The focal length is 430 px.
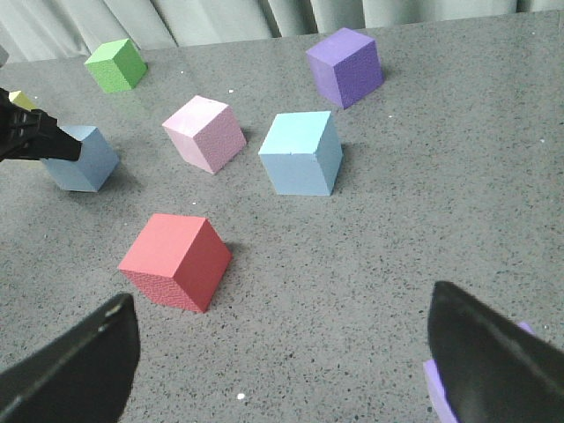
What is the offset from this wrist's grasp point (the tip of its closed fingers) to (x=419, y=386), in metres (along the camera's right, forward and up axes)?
(0.090, 0.175, -0.092)

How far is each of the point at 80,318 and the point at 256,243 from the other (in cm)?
18.7

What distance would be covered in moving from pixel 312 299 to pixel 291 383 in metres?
0.07

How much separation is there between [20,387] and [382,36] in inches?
24.33

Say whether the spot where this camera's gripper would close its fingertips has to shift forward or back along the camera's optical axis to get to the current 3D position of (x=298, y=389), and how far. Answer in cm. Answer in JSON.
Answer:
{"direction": "forward", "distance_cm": 19.9}

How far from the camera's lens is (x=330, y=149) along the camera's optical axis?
1.404 ft

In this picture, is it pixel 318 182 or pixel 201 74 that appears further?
pixel 201 74

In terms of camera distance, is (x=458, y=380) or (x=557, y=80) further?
(x=557, y=80)

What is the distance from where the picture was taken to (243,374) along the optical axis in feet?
1.10

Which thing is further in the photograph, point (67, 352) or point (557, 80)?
point (557, 80)

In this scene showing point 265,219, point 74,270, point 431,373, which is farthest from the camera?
point 74,270

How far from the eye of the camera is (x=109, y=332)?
0.319ft

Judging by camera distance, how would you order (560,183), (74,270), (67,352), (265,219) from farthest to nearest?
(74,270) → (265,219) → (560,183) → (67,352)

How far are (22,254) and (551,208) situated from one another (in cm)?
55.8

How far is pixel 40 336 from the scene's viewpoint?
0.43 meters

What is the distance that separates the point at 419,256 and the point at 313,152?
0.414 ft

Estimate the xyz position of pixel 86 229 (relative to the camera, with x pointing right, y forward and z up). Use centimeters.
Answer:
(-23.0, 52.1, -3.4)

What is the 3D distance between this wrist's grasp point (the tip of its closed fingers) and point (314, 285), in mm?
257

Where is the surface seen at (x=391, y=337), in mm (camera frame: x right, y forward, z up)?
(82, 320, -99)

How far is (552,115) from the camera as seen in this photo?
0.41m

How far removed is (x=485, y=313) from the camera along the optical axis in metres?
0.09

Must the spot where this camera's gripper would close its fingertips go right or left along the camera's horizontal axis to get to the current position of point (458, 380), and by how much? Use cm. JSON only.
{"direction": "right", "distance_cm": 3.8}

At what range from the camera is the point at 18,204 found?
60.9cm

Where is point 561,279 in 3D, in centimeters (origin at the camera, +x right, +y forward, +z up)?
(20.0, 30.9, -5.6)

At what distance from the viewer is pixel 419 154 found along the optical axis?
43.3cm

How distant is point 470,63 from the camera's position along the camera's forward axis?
1.655ft

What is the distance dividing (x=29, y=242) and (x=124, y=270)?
245mm
